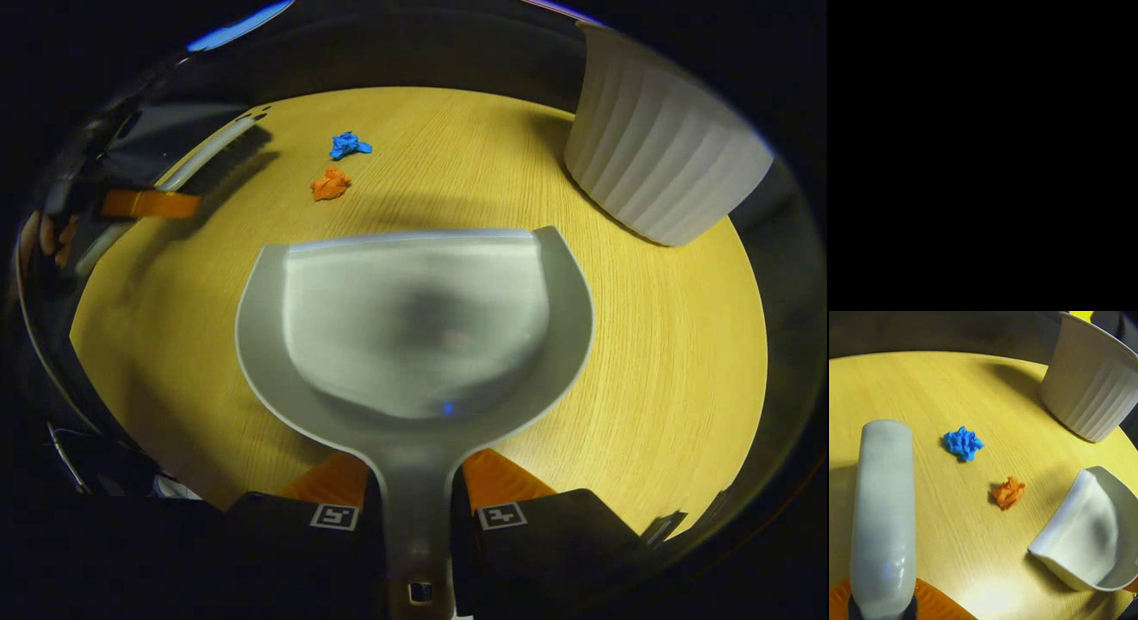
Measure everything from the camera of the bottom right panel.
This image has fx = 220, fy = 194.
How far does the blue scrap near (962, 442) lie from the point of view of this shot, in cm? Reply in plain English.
The depth of the blue scrap near (962, 442) is 26.9cm.
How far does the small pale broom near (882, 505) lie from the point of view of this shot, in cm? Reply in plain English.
The depth of the small pale broom near (882, 505) is 10.5cm.
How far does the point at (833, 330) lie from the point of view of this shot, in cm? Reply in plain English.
The depth of the point at (833, 330) is 24.2cm.
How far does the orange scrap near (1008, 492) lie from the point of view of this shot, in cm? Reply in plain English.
The depth of the orange scrap near (1008, 492) is 25.4cm.
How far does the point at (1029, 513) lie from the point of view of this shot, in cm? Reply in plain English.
The depth of the point at (1029, 513) is 26.8cm.
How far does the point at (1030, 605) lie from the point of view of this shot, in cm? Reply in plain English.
The depth of the point at (1030, 605) is 20.1cm.
